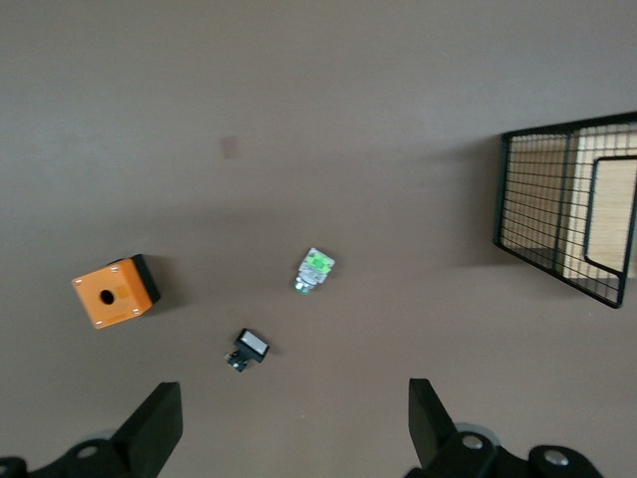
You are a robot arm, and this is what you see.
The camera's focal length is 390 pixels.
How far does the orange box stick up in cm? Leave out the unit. 6.3
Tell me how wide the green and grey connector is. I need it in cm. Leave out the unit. 3.9
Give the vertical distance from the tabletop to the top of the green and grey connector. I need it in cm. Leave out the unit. 2.7
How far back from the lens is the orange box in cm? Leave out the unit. 51.8
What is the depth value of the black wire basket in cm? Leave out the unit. 40.0
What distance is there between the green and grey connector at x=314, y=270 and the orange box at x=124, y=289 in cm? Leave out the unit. 25.7
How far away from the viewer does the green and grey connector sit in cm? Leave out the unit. 54.2
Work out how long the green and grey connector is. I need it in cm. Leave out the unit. 6.7
